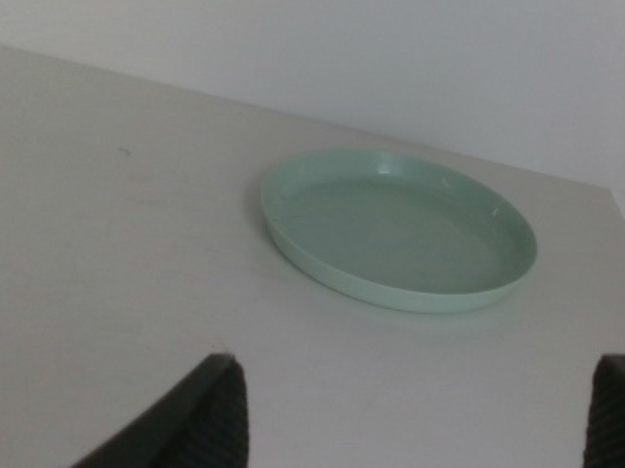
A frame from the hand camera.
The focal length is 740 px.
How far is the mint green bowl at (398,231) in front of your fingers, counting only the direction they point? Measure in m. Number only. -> 0.371
